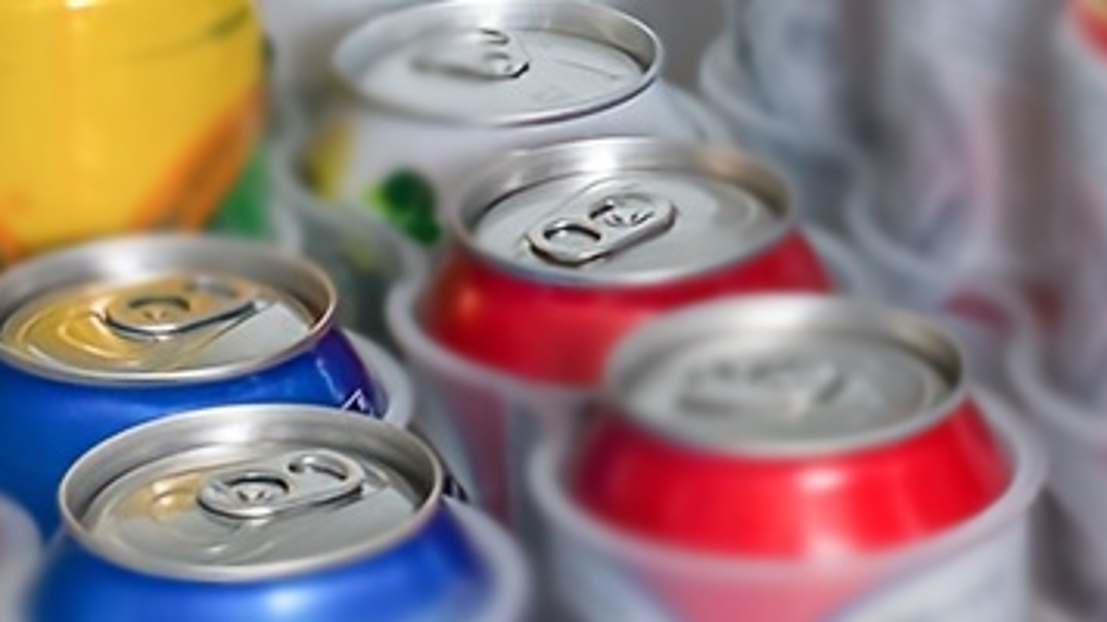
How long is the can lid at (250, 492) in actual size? Approximately 5.6 centimetres.
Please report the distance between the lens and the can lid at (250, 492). Approximately 94.9 centimetres.
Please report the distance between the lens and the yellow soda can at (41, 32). Approximately 97.5 centimetres.
